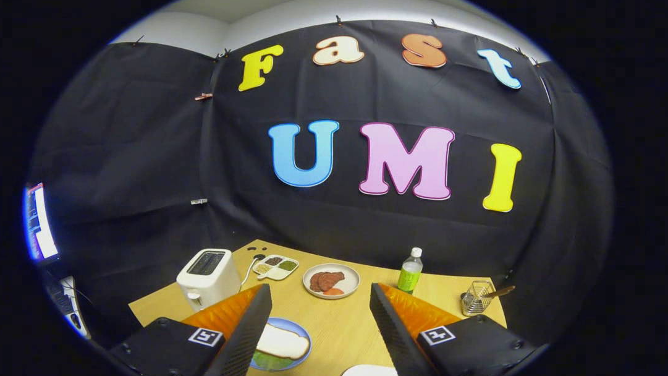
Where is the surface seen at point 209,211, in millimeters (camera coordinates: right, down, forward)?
(-730, 139, 1028)

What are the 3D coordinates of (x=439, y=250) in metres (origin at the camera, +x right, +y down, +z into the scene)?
(0.431, 0.273, 0.703)

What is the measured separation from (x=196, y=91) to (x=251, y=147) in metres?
0.63

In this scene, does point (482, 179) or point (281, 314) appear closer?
point (281, 314)

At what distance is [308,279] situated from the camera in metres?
0.64

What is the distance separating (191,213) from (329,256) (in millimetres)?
808

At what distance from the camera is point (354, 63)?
69.4 centimetres

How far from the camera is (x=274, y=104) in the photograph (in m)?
0.84

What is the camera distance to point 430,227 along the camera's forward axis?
2.320 ft

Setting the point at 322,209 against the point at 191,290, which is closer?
the point at 191,290

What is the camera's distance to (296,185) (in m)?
0.87

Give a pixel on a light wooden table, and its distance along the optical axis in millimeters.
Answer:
(349, 343), 357 millimeters

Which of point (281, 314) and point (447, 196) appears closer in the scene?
point (281, 314)

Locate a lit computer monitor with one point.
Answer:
(39, 222)

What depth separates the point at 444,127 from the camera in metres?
0.64

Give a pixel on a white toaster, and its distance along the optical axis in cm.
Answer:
[208,277], 37.9 cm

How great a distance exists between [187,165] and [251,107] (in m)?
0.51

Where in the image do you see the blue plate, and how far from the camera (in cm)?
(301, 331), 37.2 cm

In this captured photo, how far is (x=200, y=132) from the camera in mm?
968

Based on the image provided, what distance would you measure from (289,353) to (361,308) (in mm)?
276

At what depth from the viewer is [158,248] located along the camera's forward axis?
2.373ft
